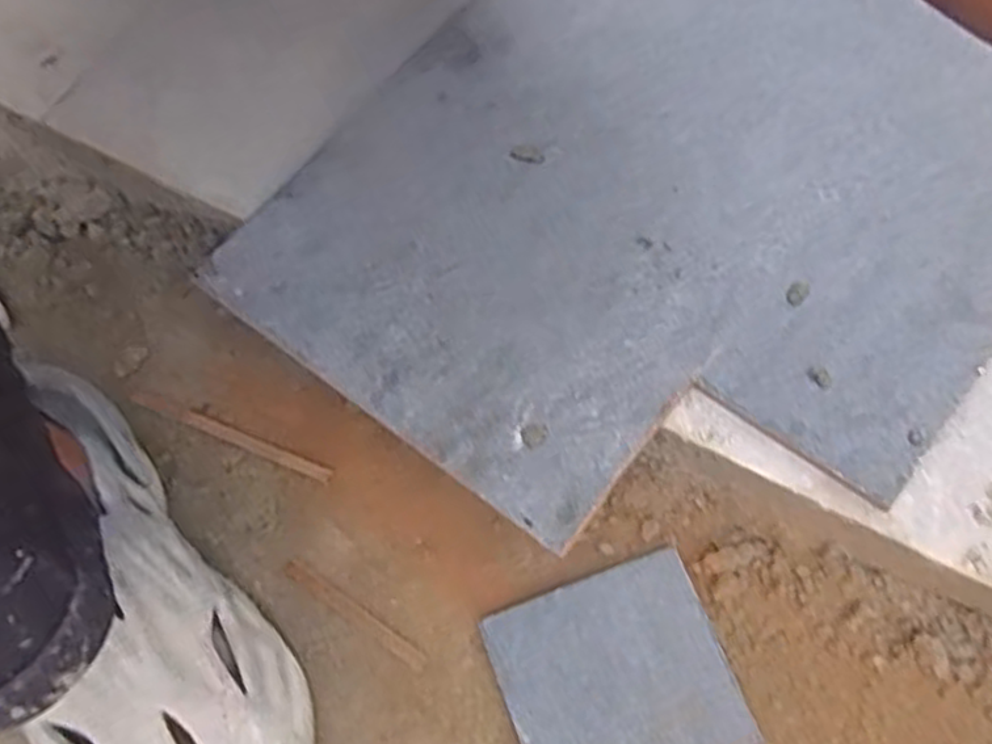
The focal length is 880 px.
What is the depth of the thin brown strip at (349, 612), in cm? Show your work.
Endpoints: (288, 563), (425, 664)
Real size ≈ 9.1 cm
Size in pixels = sqrt((425 - 288)^2 + (664 - 563)^2) = 170 px
Depth = focal length * real size / size in pixels = 880 * 9.1 / 170 = 47.1 cm
